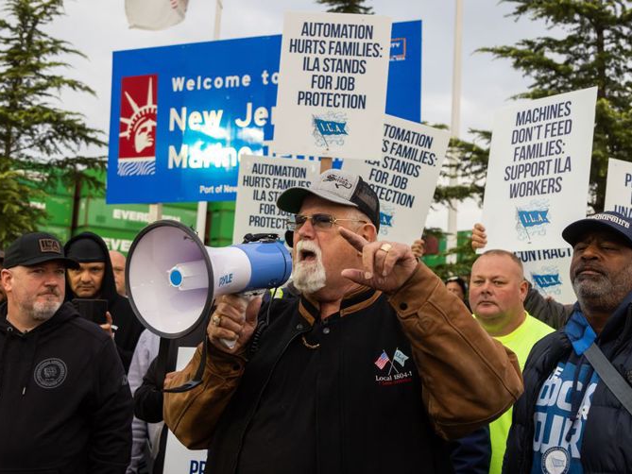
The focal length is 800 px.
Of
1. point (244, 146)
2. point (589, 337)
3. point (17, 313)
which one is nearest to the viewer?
point (589, 337)

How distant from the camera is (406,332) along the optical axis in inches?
87.8

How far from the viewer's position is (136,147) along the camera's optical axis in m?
10.3

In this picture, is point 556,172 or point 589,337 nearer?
point 589,337

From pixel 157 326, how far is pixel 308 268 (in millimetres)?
513

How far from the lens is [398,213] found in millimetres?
7054

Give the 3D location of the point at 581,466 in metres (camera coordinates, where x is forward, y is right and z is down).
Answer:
(2.71, 0.91, 0.78)

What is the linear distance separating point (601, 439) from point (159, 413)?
6.82 feet

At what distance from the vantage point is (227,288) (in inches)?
90.2

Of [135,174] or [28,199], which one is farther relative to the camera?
[28,199]

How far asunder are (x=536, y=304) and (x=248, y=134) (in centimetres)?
487

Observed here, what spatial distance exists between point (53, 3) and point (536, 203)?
14.2m

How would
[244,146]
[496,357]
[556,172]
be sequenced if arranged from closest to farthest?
[496,357]
[556,172]
[244,146]

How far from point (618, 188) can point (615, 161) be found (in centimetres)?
23

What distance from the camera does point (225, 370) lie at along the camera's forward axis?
2.55 metres

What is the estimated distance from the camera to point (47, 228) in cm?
2009

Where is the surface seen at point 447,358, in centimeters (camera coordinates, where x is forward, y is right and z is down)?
(219, 36, 33)

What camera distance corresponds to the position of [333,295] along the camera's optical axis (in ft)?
8.60

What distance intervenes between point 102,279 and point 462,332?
11.7 feet

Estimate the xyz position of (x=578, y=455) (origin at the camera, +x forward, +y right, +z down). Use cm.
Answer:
(274, 90, 75)

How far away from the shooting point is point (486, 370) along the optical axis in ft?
7.32

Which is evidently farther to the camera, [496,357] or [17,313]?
[17,313]

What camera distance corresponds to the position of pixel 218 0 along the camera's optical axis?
12.8 m
